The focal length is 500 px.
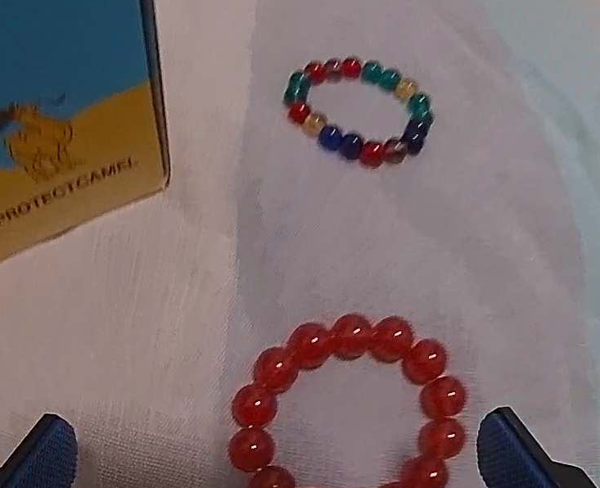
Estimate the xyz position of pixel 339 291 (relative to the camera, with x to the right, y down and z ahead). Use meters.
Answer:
(0.014, 0.016, 0.176)

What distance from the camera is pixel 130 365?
0.155 metres

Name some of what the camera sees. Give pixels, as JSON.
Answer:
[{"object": "multicoloured bead bracelet", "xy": [358, 113]}, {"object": "red bead bracelet", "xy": [350, 425]}]

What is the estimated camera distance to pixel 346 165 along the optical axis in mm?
203

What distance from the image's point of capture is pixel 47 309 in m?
0.160

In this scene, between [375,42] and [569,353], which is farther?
[375,42]

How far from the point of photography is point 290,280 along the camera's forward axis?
17.7 centimetres

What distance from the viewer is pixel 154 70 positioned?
14.4cm

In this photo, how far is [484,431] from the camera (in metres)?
0.110

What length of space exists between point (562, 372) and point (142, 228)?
0.554ft

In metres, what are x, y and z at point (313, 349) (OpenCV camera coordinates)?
(0.005, 0.034, 0.162)

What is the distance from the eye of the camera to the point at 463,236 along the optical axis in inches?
7.62

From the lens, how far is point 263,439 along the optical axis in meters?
0.147

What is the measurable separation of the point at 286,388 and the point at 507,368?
0.268ft

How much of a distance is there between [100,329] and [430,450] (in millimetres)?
118

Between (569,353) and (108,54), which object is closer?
(108,54)

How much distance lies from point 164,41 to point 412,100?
0.126m

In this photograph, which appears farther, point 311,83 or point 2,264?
point 311,83
